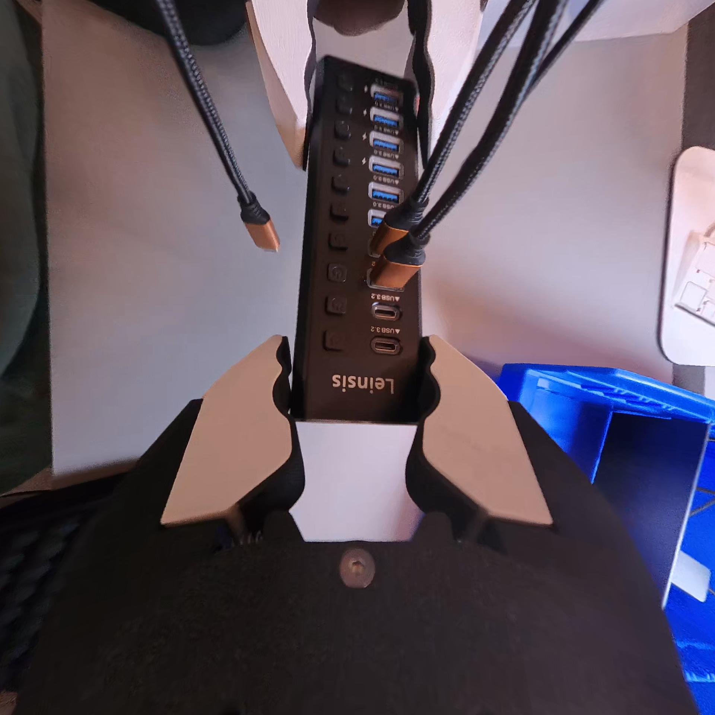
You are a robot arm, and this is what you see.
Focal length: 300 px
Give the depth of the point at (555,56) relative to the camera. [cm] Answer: about 16.9 cm
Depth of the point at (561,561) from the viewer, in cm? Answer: about 5.4 cm
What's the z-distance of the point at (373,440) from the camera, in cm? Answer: about 25.6 cm
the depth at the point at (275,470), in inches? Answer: about 2.7 in
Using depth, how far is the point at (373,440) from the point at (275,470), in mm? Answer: about 194 mm
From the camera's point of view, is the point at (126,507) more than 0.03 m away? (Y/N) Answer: Y
